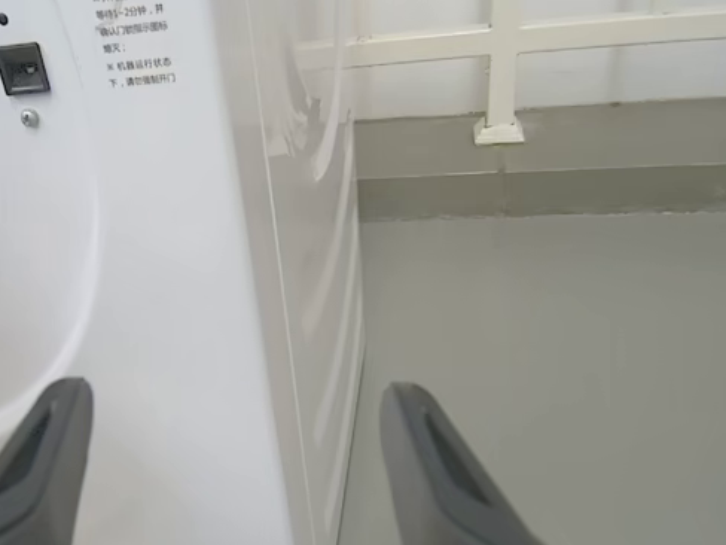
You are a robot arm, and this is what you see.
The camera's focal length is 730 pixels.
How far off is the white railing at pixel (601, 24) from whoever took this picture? Roughly 0.997 meters
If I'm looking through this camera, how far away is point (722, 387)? Roughly 0.764 meters
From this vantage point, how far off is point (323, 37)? Roughly 0.489 meters
